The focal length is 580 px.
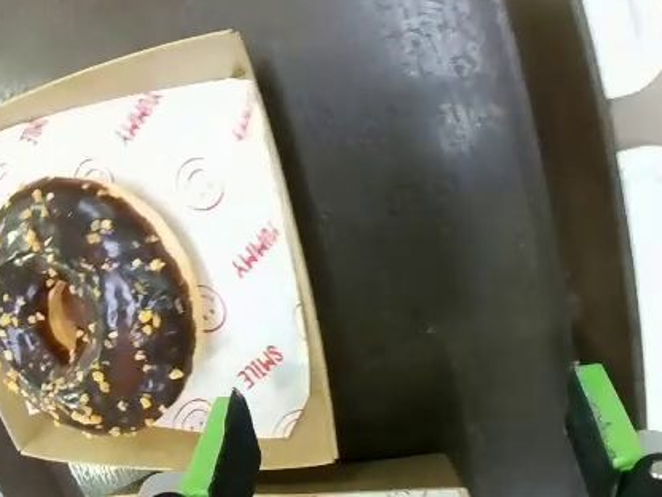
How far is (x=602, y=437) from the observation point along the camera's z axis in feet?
0.35

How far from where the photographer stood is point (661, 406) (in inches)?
15.42

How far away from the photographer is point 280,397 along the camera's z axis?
0.18 m

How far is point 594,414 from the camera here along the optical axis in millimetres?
113

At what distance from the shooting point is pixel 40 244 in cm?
16.8

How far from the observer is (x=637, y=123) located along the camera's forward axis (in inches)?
13.65

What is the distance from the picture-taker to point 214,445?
11.6 centimetres

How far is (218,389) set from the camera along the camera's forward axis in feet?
0.60

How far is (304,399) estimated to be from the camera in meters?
0.18
